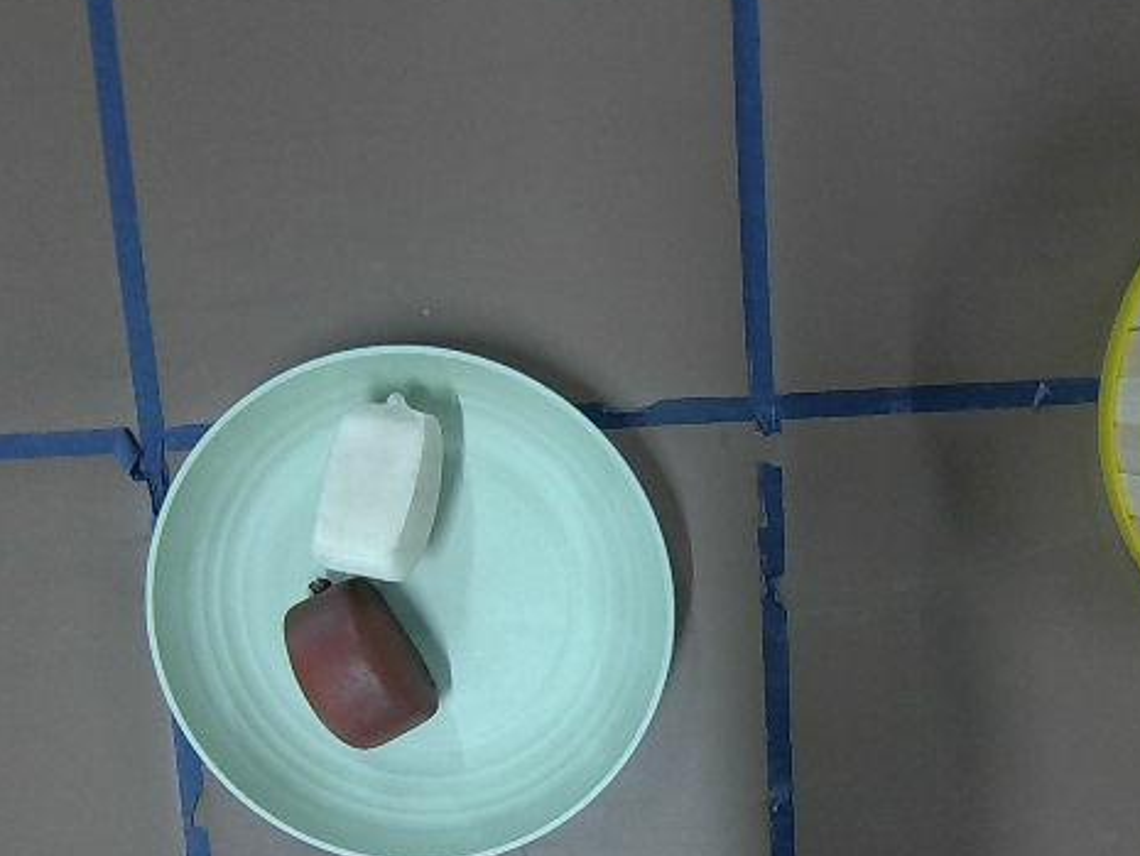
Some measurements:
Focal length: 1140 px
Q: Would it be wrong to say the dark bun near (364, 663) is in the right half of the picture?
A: Yes.
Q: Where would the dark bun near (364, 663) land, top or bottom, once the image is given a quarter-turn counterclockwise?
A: Bottom.
